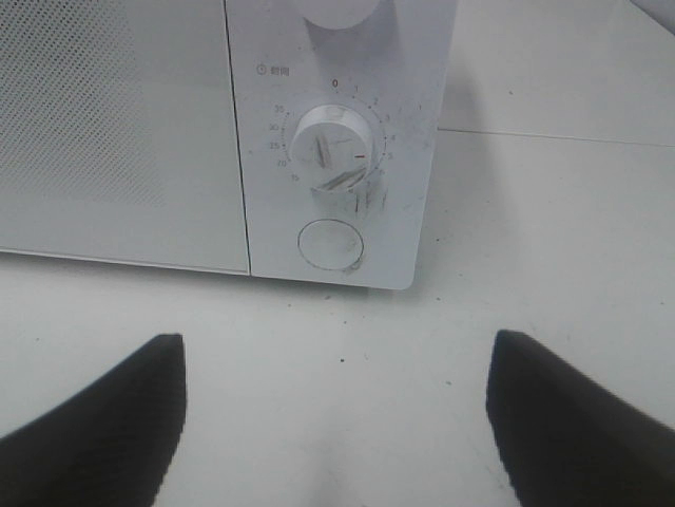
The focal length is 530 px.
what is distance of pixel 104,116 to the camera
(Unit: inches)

10.1

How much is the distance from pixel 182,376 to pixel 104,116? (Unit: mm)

181

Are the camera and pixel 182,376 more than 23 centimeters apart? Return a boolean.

False

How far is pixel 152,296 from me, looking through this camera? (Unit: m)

0.318

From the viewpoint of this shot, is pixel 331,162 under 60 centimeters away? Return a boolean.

True

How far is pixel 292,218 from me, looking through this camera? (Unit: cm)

27.9

